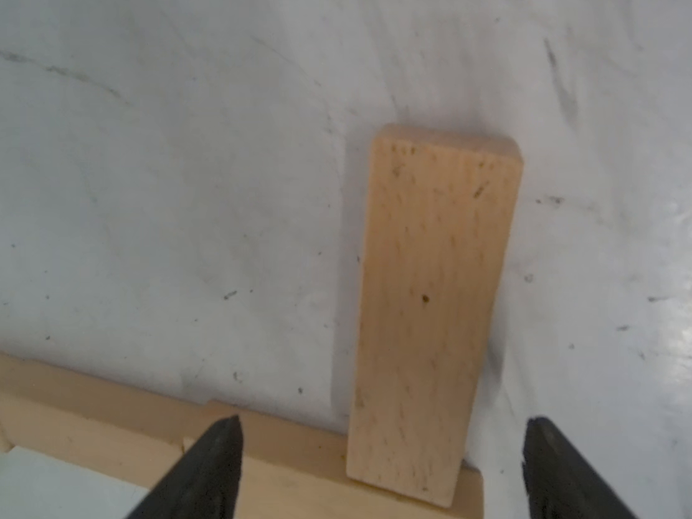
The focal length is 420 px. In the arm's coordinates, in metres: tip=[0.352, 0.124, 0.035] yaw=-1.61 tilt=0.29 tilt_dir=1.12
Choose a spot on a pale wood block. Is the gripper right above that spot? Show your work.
Pale wood block: pixel (442, 179)
Where the gripper would land: (394, 412)
Gap right in the picture ≈ 0.009 m
Gap up in the picture ≈ 0.056 m
Picture right, in the arm's axes = (cos(yaw), sin(yaw)) = (cos(-1.61), sin(-1.61)) = (-0.039, -0.999)
Picture up, in the arm's axes = (-sin(yaw), cos(yaw)) = (0.999, -0.039)
Move = gap right · picture right + gap up · picture up = 0.009 · (-0.039, -0.999) + 0.056 · (0.999, -0.039) = (0.056, -0.011) m
Goal = tip + move = (0.352, 0.124) + (0.056, -0.011) = (0.408, 0.113) m
Length of the move = √(0.056² + (-0.011)²) = 0.057 m
Lined up (within 0.02 m)? 0.057 ≥ 0.02, so no
